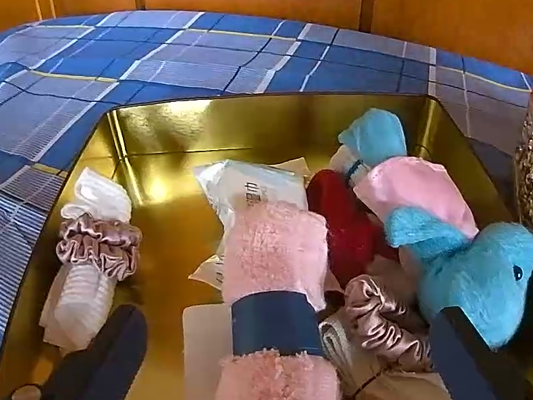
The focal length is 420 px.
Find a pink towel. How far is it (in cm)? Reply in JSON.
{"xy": [277, 246], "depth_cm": 19.6}
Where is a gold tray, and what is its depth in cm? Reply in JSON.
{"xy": [149, 147], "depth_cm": 33.8}
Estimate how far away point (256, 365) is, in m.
0.157
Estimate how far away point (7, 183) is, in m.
0.315
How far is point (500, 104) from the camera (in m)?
0.420
